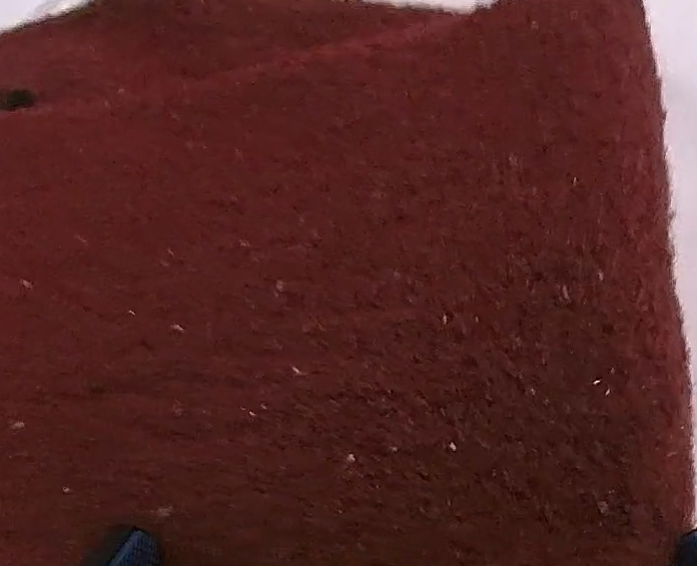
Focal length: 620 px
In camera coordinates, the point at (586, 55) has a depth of 126 mm.
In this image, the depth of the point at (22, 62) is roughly 186 mm.
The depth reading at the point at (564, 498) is 93 mm.
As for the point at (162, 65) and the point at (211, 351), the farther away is the point at (162, 65).
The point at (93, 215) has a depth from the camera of 137 mm.
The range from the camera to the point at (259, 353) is 114 mm.
